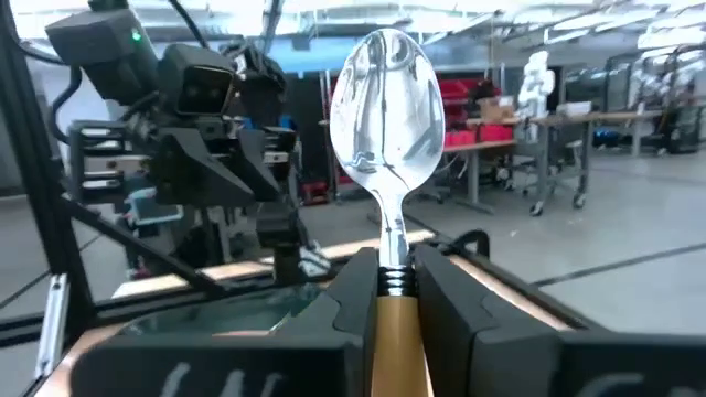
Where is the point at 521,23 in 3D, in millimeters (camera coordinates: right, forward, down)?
(2129, 4516, -2242)

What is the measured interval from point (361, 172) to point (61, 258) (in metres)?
0.638

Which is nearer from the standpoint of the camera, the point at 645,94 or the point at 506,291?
the point at 506,291

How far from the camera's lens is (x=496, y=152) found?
11.479 feet

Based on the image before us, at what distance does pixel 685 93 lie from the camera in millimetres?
4645

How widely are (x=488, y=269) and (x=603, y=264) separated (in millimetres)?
2241

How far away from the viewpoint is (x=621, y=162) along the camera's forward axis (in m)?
5.074

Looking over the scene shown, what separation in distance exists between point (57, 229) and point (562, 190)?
4.255 meters

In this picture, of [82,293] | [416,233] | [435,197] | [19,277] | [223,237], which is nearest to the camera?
[82,293]

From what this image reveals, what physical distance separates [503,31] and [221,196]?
5199 mm

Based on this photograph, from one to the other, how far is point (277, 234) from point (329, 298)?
2.019 feet

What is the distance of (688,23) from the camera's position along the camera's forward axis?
4459mm

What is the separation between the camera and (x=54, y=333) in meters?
0.518

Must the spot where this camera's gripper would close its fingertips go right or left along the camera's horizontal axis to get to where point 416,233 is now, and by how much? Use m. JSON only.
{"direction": "right", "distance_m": 0.141}

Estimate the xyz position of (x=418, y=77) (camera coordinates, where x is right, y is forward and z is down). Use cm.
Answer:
(2.1, 11.6, -4.0)

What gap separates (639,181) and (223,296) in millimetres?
5039

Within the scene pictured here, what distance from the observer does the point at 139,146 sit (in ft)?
0.828

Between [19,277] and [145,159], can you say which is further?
[19,277]

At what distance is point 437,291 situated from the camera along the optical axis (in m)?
0.077

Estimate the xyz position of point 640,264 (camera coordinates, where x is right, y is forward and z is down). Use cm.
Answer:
(189.6, 234.4, 42.6)

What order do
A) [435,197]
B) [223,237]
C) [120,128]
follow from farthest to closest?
1. [435,197]
2. [223,237]
3. [120,128]

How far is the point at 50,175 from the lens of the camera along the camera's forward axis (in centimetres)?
51.8

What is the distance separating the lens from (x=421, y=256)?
9.6cm

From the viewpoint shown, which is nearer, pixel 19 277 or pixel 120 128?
pixel 120 128

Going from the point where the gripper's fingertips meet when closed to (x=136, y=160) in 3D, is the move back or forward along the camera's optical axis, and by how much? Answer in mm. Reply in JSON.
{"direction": "forward", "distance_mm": 144}

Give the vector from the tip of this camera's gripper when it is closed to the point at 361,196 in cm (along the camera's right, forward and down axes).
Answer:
(7.3, 397.5, -5.3)

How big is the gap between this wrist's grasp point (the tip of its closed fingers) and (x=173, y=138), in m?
0.207
